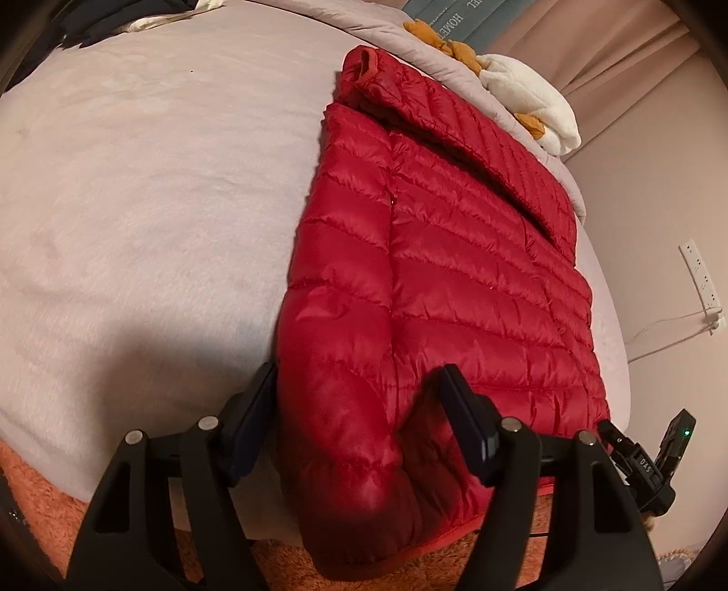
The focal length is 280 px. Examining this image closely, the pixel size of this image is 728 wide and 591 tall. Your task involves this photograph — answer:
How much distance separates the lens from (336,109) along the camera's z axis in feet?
0.653

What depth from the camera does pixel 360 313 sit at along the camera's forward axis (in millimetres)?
126

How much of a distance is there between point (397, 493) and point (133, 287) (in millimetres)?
138

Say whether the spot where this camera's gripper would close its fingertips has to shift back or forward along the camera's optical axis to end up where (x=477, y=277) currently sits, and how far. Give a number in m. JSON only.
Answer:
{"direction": "forward", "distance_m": 0.050}

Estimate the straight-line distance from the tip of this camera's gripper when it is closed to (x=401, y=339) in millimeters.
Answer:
24

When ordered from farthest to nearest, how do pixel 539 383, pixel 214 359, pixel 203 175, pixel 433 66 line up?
1. pixel 433 66
2. pixel 539 383
3. pixel 203 175
4. pixel 214 359

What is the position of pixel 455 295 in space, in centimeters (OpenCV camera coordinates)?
(5.4, -0.1, 15.8)

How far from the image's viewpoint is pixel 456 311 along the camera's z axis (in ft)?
0.505

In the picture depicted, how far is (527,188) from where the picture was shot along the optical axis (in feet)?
0.880

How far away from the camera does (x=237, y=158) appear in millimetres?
146

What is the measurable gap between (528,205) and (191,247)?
1.048 feet

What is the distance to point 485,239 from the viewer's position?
0.668 feet

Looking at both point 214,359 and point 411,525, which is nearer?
point 411,525

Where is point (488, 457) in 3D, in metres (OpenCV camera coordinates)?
(0.036, 0.047, 0.066)

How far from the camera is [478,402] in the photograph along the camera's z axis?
8.9 centimetres

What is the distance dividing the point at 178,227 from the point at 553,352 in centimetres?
25.3

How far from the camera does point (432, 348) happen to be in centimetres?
13.5

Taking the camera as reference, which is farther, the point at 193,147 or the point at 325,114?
the point at 325,114

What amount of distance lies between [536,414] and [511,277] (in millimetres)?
107

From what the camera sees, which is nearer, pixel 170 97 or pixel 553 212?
pixel 170 97

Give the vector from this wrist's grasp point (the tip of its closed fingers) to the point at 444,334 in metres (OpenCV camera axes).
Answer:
(0.042, -0.015, 0.011)

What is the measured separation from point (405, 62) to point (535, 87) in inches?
18.69

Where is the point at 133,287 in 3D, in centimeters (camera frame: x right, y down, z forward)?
(-10.0, -0.4, 9.1)

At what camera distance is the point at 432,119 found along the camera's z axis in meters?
0.212

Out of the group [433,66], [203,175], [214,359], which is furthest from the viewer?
[433,66]

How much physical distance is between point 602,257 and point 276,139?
1.451m

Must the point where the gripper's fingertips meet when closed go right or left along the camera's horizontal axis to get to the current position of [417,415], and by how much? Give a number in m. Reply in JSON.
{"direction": "right", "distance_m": 0.025}
